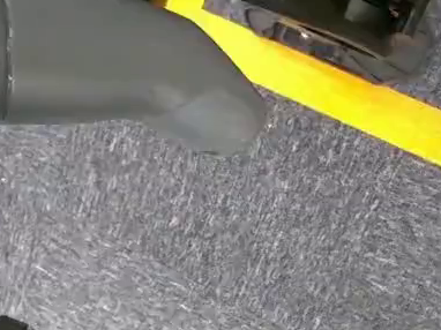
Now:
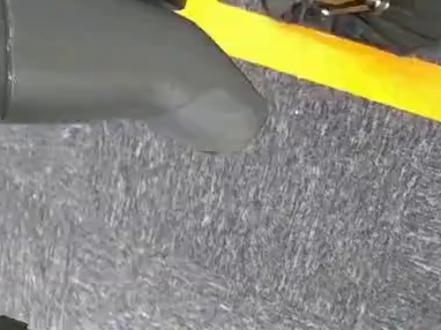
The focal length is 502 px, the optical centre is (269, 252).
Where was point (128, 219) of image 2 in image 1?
[96, 212]
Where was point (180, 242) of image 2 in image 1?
[147, 240]
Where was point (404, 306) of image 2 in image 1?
[358, 322]
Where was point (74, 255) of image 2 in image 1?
[39, 242]
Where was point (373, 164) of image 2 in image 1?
[339, 184]
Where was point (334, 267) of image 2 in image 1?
[294, 278]
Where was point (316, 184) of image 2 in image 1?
[284, 197]
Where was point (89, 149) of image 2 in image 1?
[62, 139]
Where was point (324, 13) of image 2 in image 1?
[304, 34]
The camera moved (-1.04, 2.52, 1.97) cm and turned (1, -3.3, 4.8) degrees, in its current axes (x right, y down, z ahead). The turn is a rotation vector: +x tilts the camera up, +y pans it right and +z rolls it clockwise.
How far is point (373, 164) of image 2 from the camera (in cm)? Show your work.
Match in image 1: (339, 184)
Lens distortion: small
With the camera's turn undone = (339, 184) rotated by (-1, 3.3, -4.8) degrees = (363, 185)
Shift in y = 185 - 164 = 21 px
Pixels from centre = 185 - 252 = -67 px
Depth = (focal length * move down - pixels from centre * move ahead) / shift = (502 * 2.52 - (-67) * 1.97) / 21 = (1265.04 - (-131.99)) / 21 = 1397.03 / 21 = 66.5 cm
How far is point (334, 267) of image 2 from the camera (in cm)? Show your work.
Match in image 1: (294, 278)
Lens distortion: small
With the camera's turn undone = (294, 278) rotated by (-1, 3.3, -4.8) degrees = (326, 284)
Shift in y = 284 - 267 = 17 px
Pixels from centre = 284 - 252 = 32 px
Depth = (focal length * move down - pixels from centre * move ahead) / shift = (502 * 2.52 - 32 * 1.97) / 17 = (1265.04 - 63.04) / 17 = 1202 / 17 = 70.7 cm
